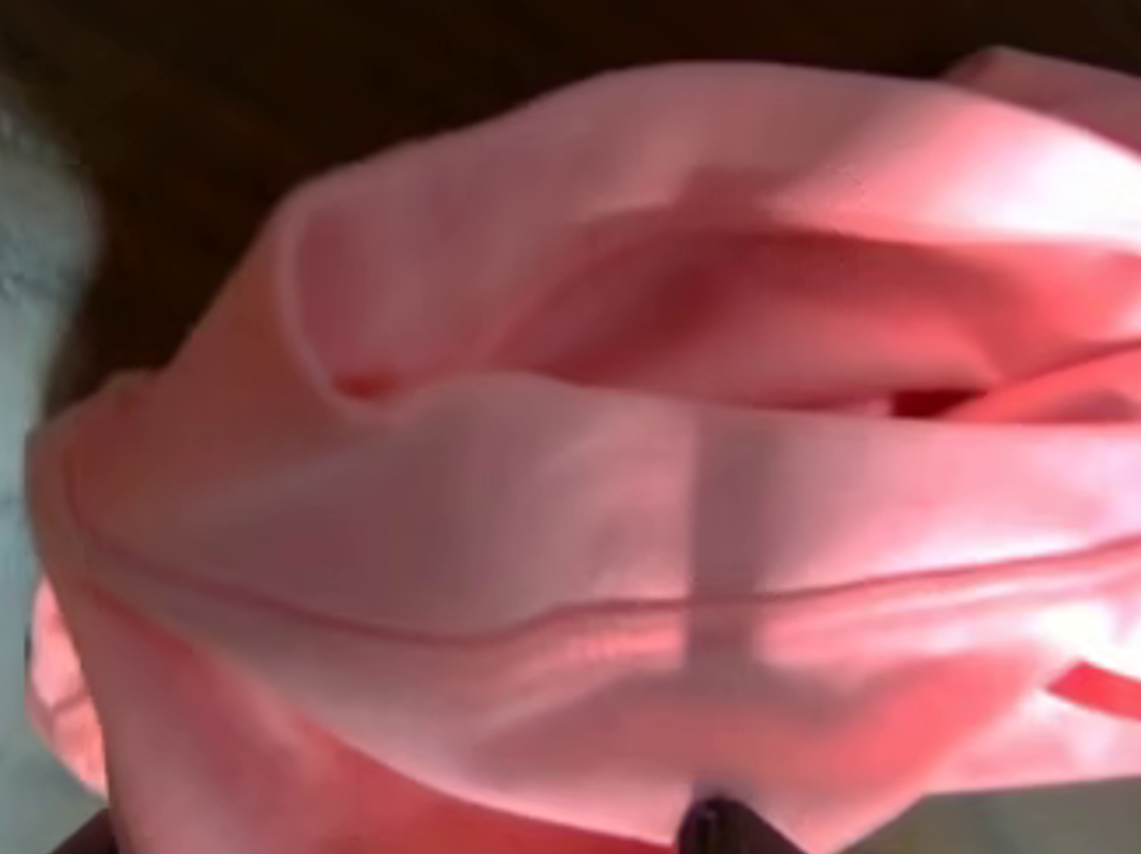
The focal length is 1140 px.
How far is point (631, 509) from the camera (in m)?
0.120
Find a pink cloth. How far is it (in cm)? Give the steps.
Position in the image: (817, 442)
Endpoints: (688, 66), (892, 812)
Span in the image = √((892 − 688)² + (812 − 66)²) = 773 px
Physical span ≈ 9.2 cm
Depth = focal length × physical span / span in the image = 1140 × 9.2 / 773 = 13.6 cm
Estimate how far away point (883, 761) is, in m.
0.138
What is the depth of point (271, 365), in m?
0.109
